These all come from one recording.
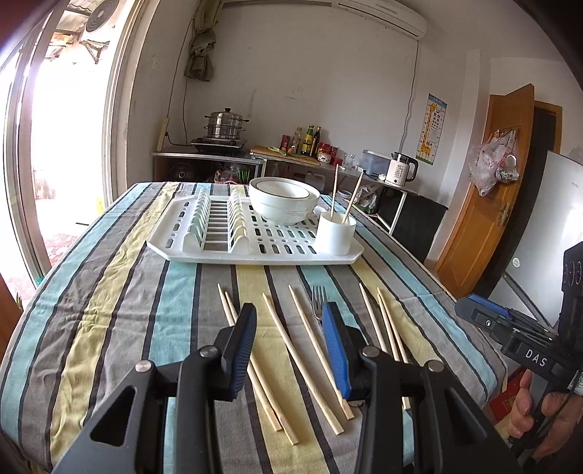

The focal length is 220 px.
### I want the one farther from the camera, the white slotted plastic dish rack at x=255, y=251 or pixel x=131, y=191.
Looks like pixel x=131, y=191.

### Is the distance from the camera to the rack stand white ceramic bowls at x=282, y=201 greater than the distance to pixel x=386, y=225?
no

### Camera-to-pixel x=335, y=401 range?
Depth: 0.176 metres.

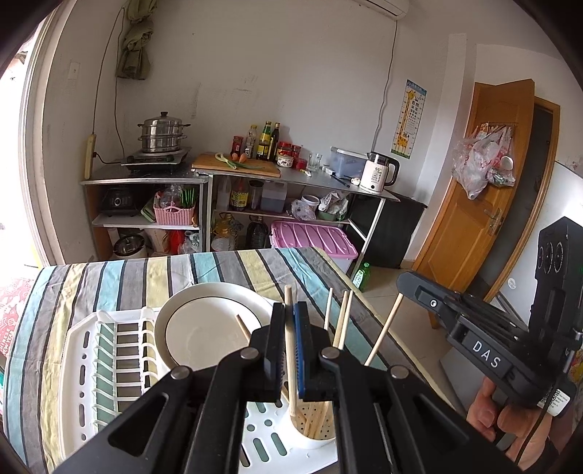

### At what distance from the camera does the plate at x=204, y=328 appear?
Looks like 0.260 metres.

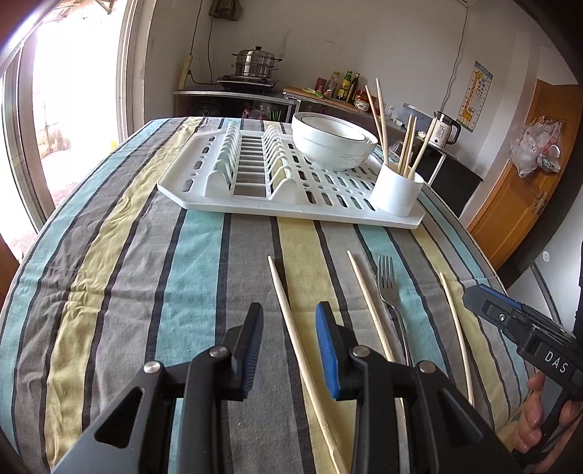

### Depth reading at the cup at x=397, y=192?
Around 0.276 metres.

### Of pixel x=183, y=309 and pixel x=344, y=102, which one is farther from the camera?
It's pixel x=344, y=102.

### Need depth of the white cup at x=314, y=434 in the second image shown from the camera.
It's roughly 0.175 metres from the lens.

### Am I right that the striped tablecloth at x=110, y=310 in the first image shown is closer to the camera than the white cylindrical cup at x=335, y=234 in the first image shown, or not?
yes

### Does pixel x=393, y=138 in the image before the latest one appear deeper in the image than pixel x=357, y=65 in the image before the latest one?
yes

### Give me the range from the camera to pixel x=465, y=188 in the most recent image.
Approximately 1.477 metres.

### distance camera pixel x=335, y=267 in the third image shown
About 0.220 metres from the camera.

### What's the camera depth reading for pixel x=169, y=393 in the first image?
About 0.060 metres from the camera.

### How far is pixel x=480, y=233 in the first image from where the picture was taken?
About 1.276 metres.

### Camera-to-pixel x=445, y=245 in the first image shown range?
Approximately 1.900 metres.

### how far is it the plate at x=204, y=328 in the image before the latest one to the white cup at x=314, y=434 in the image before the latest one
The distance is about 0.183 metres.

